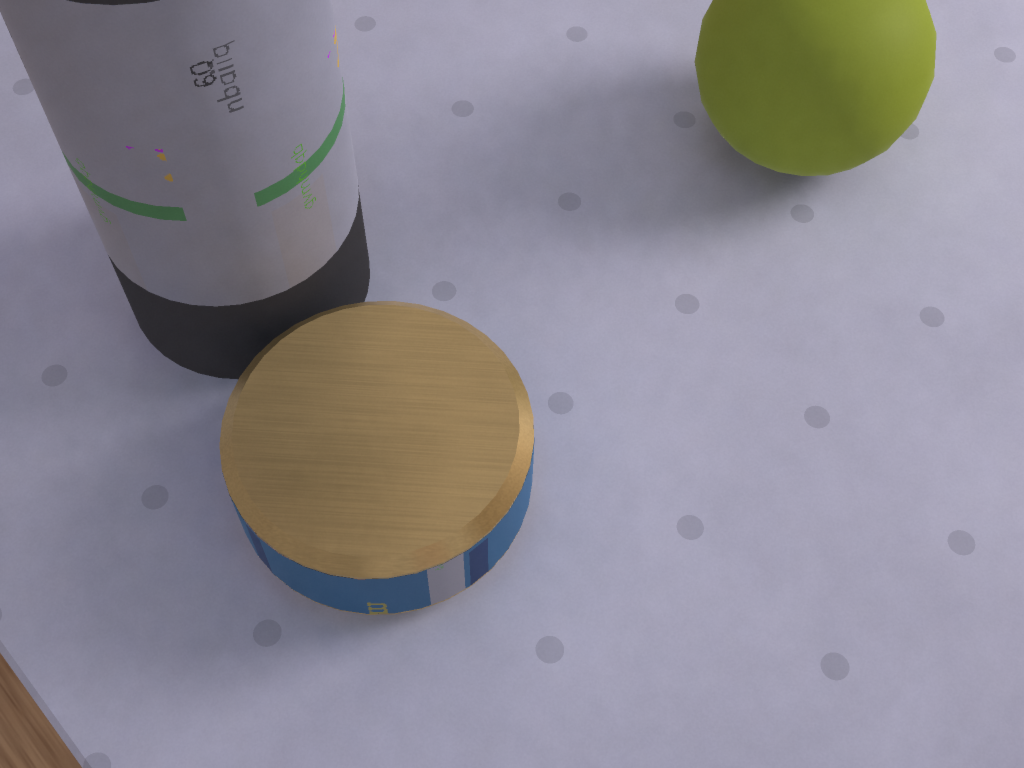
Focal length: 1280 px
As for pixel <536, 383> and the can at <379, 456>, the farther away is pixel <536, 383>.
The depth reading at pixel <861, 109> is 38 cm.
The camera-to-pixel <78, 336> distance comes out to 40 cm.
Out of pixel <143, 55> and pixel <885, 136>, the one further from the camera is pixel <885, 136>.
